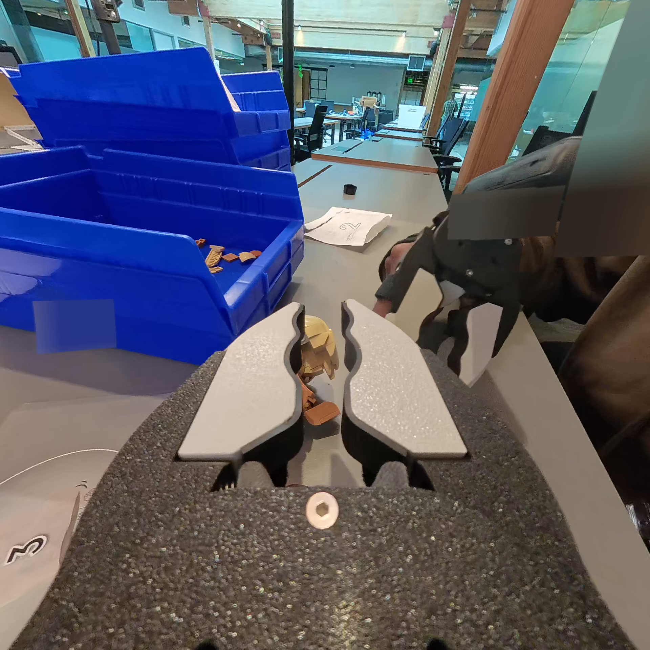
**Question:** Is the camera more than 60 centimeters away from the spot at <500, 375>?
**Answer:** no

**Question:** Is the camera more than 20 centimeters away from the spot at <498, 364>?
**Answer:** yes

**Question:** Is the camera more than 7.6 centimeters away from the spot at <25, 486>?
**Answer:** yes

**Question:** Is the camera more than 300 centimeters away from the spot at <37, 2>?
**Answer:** yes

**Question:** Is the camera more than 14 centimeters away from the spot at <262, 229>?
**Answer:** yes

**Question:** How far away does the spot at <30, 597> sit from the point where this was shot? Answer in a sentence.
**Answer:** I'd estimate 11.8 centimeters.

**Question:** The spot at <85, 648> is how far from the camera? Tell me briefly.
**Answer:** Depth: 3.6 centimeters.

